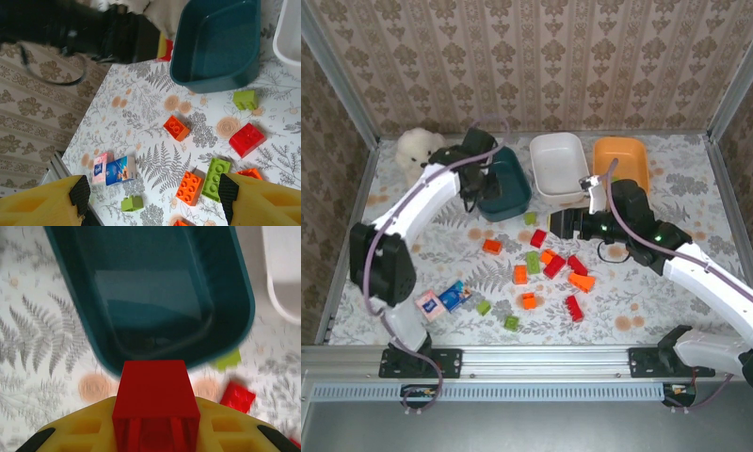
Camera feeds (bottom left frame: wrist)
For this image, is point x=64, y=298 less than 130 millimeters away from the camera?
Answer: no
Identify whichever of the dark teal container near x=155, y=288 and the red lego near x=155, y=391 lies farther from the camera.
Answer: the dark teal container
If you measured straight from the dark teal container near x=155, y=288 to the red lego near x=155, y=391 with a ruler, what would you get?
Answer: 177 millimeters
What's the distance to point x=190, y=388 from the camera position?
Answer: 78 millimeters
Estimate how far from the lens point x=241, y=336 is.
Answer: 182 millimeters
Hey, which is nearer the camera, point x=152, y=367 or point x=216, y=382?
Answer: point x=152, y=367
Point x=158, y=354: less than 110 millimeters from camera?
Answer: no
